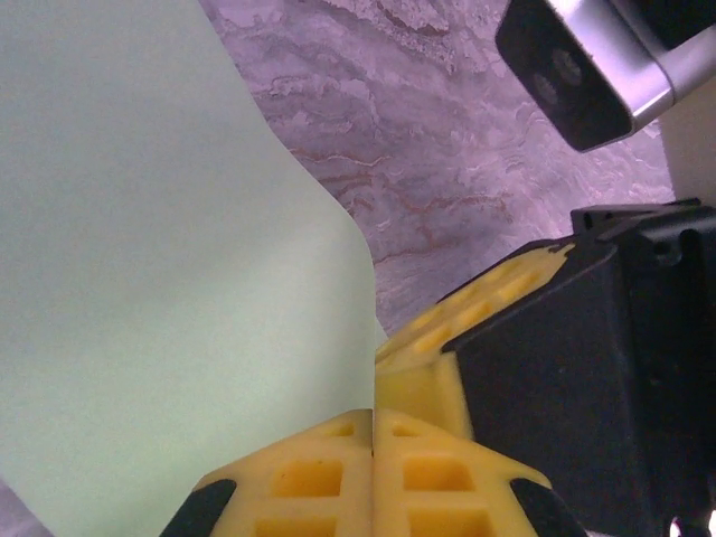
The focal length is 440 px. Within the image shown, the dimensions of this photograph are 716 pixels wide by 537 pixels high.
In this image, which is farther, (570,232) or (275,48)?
(570,232)

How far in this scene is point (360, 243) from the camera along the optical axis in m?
0.148

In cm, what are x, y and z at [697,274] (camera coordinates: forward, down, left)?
(8.4, 0.1, -6.5)

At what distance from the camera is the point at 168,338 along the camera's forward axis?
0.353ft

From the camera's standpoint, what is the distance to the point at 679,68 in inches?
3.33

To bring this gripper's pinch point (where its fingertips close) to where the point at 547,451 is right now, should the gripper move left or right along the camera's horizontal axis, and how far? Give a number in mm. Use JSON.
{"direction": "right", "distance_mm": 36}

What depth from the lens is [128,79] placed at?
0.361 feet

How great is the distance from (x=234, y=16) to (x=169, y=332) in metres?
0.094

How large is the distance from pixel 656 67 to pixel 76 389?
0.139m

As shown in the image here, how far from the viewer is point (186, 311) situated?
11.1 centimetres

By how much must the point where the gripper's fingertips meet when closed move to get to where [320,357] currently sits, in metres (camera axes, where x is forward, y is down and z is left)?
(0.040, -0.008, 0.014)

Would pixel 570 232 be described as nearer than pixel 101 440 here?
No

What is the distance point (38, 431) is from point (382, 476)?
7.6cm

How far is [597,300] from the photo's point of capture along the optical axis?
8.2 centimetres

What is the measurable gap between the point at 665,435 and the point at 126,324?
12.0 centimetres

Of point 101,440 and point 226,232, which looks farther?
point 226,232

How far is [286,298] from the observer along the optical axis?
0.129 meters

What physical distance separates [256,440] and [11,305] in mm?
65

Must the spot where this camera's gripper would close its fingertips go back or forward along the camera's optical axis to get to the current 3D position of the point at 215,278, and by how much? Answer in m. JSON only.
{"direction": "forward", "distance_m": 0.024}

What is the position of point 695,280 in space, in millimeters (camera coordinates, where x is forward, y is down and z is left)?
(85, 2, -65)

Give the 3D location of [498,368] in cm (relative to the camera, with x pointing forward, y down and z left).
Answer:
(8.6, 2.0, -2.7)

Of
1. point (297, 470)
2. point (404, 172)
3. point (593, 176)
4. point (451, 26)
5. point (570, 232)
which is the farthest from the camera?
point (593, 176)

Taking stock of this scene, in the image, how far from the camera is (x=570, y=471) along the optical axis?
8.7cm

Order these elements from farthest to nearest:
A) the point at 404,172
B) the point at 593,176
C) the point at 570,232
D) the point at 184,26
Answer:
the point at 593,176
the point at 570,232
the point at 404,172
the point at 184,26

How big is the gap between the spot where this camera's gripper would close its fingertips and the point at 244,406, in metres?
0.041

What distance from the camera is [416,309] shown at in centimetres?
16.1

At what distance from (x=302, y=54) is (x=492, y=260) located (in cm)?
11.2
